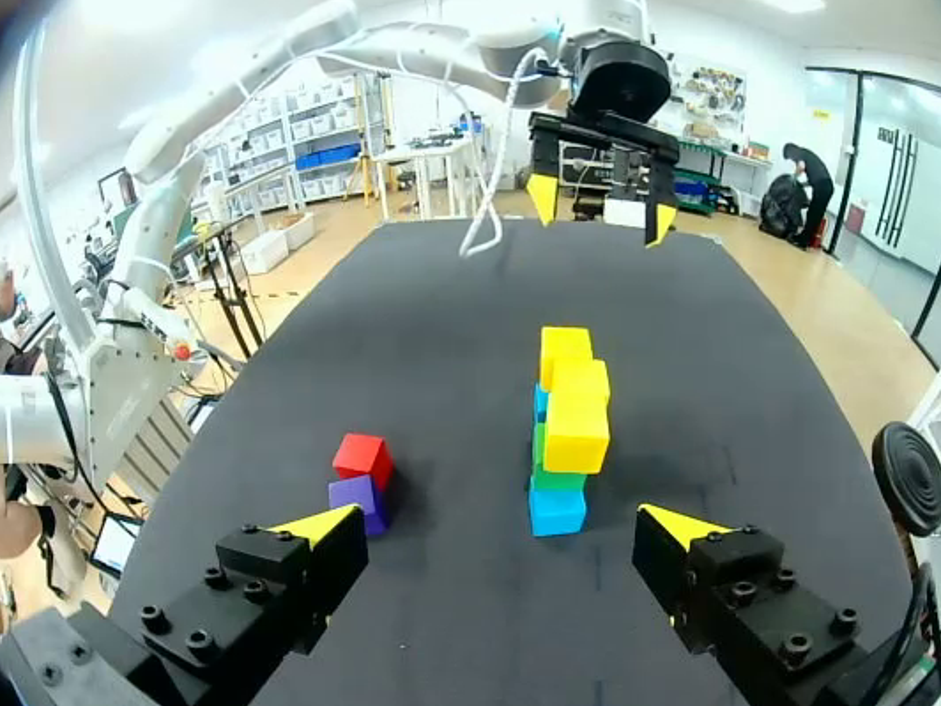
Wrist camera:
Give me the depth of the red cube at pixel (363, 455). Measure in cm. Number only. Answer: 23.6
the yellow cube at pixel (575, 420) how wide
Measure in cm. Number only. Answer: 3.0
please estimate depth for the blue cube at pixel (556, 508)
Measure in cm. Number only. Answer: 20.9
